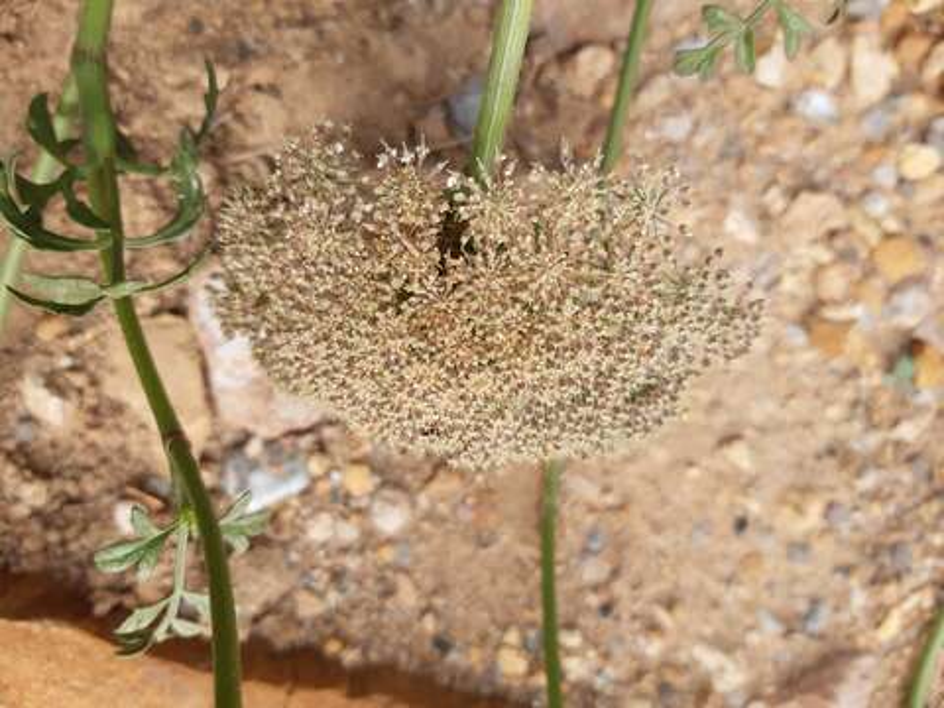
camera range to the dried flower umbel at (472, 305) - 33.1 cm
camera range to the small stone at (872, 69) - 42.5 cm
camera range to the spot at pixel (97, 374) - 41.9 cm
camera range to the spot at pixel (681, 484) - 44.0 cm
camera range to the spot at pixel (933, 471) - 43.8 cm
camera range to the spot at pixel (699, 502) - 44.0 cm
